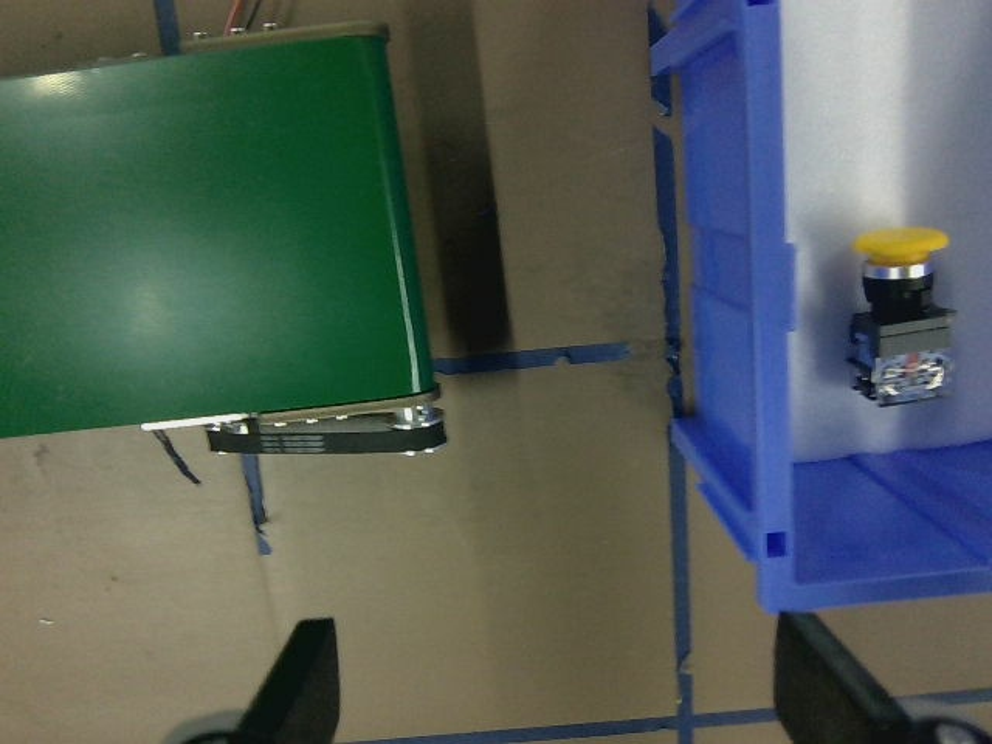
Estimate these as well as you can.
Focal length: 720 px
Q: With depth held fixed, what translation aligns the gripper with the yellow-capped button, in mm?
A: Right 176 mm / up 96 mm
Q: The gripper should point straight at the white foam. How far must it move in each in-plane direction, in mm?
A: Right 166 mm / up 174 mm
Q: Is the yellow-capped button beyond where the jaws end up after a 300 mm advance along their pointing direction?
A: Nope
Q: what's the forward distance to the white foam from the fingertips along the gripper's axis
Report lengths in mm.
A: ~192 mm
